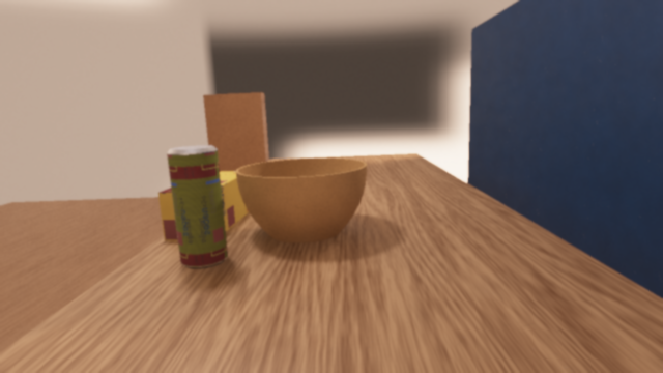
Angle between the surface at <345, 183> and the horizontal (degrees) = 85 deg
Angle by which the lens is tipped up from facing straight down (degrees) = 79 deg
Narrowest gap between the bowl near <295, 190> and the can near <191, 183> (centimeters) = 3.5 centimeters
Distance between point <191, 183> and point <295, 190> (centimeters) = 11.5 centimeters
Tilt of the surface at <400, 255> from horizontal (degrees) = 0 deg
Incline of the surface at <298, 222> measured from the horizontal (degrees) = 63 deg
